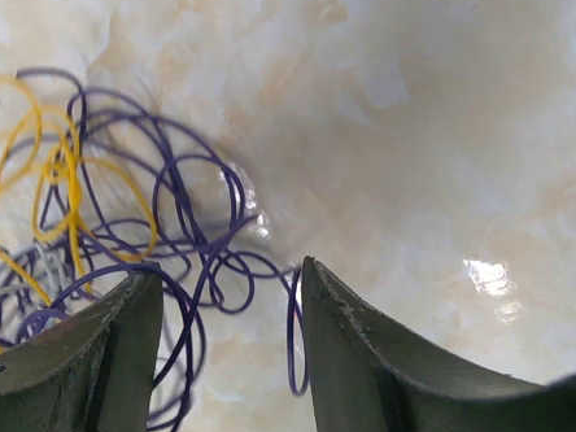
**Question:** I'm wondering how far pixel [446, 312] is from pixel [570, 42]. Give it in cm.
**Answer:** 8.7

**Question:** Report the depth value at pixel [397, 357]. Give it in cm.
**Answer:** 8.3

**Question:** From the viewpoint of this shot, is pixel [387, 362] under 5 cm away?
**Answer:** no

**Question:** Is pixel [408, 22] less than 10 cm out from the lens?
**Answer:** no

